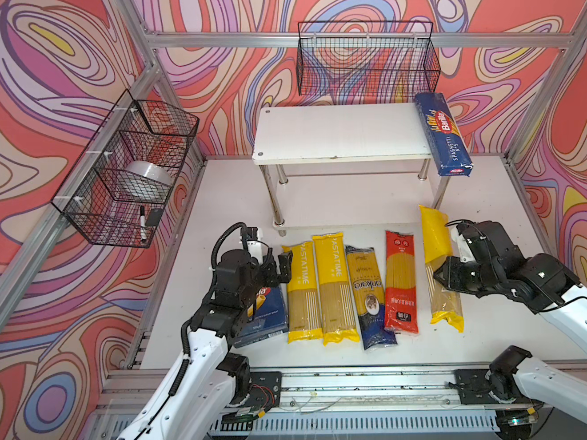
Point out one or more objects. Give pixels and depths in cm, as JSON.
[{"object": "blue Barilla spaghetti bag", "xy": [454, 161], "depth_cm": 69.2}, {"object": "clear blue Ankara spaghetti bag", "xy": [377, 326], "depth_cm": 81.8}, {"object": "red spaghetti bag", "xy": [401, 302], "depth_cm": 85.4}, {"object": "blue Barilla pasta box", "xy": [268, 315], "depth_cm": 79.2}]
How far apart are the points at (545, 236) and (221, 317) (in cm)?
102.0
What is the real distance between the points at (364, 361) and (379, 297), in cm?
15.9
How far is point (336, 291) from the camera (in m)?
0.878
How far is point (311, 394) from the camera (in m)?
0.745
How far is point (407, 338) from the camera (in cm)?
82.4
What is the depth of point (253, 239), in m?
0.718
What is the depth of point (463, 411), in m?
0.730
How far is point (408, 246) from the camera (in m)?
0.974
